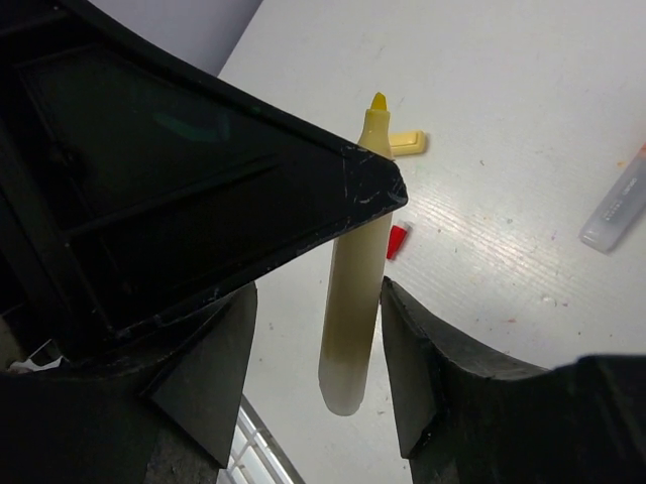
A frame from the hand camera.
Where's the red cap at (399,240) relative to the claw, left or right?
That's right.
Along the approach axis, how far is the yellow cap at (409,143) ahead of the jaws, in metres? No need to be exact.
Still 0.26 metres.
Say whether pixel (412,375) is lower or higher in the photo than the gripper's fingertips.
Pixel (412,375) is lower in the photo.
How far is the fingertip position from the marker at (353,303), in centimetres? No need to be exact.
3 centimetres in a straight line.
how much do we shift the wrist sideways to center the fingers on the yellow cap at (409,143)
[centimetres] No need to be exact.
From here, 8 centimetres right.
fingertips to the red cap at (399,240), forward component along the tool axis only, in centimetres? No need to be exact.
Looks like 17 centimetres.
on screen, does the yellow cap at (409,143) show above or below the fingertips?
The yellow cap at (409,143) appears above the fingertips in the photo.
